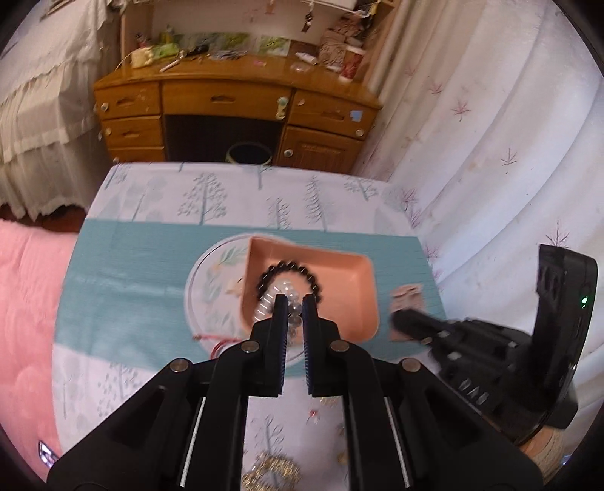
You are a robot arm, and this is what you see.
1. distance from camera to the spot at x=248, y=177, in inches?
Maybe 17.2 inches.
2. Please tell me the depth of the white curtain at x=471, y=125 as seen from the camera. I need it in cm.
Estimated at 40.7 centimeters.
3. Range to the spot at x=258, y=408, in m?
I'd say 0.222 meters.
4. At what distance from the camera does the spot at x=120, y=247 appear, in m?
Somewhere near 0.292 meters.
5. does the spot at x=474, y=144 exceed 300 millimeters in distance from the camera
yes
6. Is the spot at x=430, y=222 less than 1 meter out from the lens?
yes
